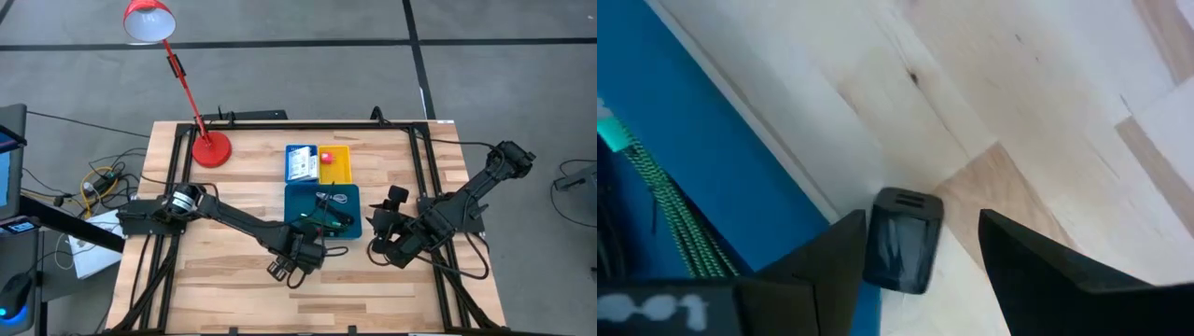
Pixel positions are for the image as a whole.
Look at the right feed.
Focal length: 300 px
Depth estimate for the block at (903, 239), please. (Unit: centimeters) No need to be exact. Reply in plain English.
13 cm from the camera.

